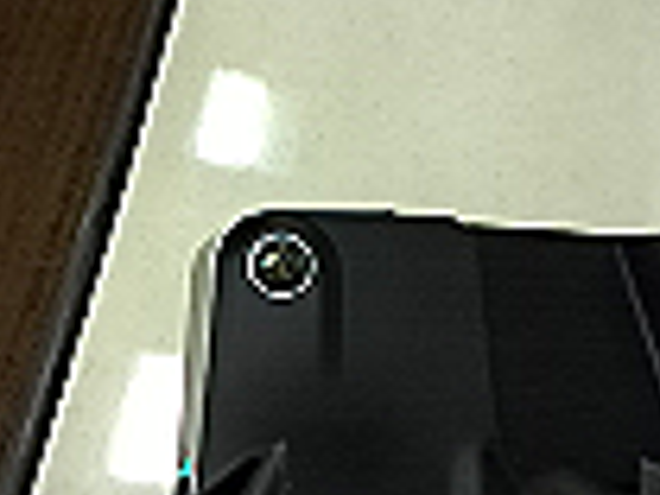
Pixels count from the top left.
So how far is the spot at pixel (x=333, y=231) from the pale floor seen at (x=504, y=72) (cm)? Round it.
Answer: 55 centimeters
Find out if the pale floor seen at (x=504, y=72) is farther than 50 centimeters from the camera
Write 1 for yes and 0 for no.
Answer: 1
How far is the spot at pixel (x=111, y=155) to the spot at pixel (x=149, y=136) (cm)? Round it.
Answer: 5 centimeters
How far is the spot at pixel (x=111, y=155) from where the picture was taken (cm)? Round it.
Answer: 75 centimeters
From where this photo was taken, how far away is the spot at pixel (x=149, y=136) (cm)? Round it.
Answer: 76 centimeters
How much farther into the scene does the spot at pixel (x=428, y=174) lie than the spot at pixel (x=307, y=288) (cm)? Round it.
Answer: 34 centimeters
